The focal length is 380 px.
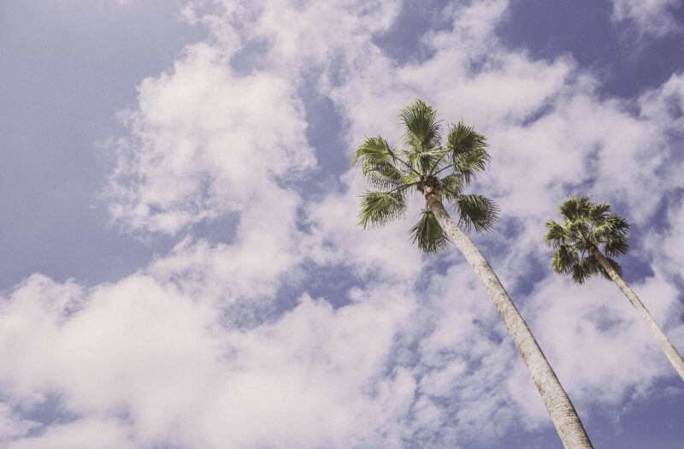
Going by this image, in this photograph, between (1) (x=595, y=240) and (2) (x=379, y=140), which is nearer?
(2) (x=379, y=140)

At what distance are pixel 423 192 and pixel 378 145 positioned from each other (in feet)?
6.60

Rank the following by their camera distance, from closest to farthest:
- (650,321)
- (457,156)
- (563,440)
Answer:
(563,440)
(457,156)
(650,321)

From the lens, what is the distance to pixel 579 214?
18688mm

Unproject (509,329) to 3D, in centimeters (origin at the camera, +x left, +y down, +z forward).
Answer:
(-329, 207, 757)

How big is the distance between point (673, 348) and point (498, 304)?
491 inches

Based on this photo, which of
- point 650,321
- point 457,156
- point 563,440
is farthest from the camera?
point 650,321

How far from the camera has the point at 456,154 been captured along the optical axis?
11.5m

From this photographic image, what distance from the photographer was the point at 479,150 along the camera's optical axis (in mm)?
11461

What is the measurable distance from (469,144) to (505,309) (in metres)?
5.47

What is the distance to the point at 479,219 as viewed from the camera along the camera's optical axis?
12.4 m

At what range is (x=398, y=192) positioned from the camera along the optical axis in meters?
12.0

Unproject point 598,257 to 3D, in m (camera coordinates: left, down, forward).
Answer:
(-12.04, 1.56, 18.02)

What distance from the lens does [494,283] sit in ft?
27.3

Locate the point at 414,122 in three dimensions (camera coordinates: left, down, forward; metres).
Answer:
(-2.23, -3.13, 11.84)

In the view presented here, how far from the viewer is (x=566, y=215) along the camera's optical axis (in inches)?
744

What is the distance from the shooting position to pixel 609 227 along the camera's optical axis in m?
17.9

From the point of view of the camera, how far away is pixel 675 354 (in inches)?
589

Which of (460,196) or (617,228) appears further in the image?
(617,228)

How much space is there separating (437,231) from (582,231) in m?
10.3

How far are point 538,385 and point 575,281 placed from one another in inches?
610

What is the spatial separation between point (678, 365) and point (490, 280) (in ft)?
40.0

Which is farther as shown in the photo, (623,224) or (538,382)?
(623,224)
